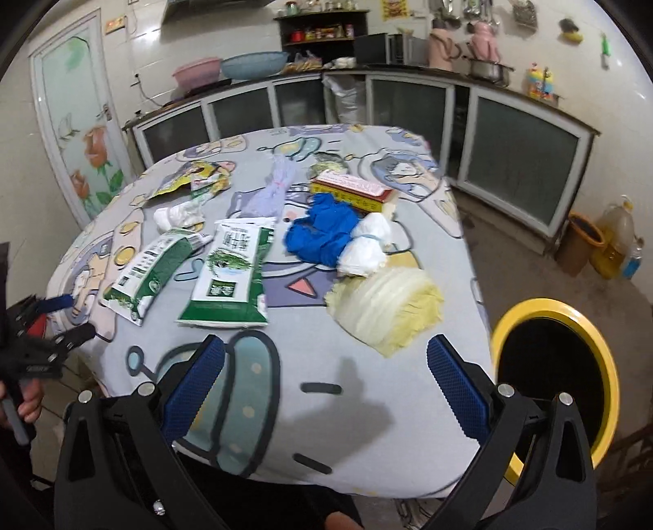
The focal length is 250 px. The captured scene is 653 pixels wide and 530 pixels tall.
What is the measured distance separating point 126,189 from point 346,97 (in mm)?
1527

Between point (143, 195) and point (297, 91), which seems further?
point (297, 91)

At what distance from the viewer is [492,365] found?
18.2 centimetres

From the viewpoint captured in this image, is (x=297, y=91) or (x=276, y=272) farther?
(x=297, y=91)

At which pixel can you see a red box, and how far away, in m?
(351,191), 0.328 m

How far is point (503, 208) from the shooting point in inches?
40.97

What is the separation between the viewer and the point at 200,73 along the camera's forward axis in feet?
3.588

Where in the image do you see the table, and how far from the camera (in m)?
[347, 428], 0.153 m

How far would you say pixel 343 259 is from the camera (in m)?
0.244

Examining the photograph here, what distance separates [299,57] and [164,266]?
2.018 metres

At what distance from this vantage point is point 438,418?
151 millimetres

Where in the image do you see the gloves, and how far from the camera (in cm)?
(323, 232), 28.0 cm

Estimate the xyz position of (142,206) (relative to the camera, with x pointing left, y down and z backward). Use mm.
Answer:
(416, -132, -445)

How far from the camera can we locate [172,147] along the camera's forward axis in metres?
1.216

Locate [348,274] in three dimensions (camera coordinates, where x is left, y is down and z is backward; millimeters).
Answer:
(-21, 9, -237)

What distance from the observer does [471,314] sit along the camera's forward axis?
0.720 ft

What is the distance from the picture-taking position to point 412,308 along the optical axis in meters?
0.197

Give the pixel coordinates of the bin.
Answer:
(600,346)

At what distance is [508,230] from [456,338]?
4.188 feet

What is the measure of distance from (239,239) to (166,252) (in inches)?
3.79

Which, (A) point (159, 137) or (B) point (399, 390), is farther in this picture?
(A) point (159, 137)
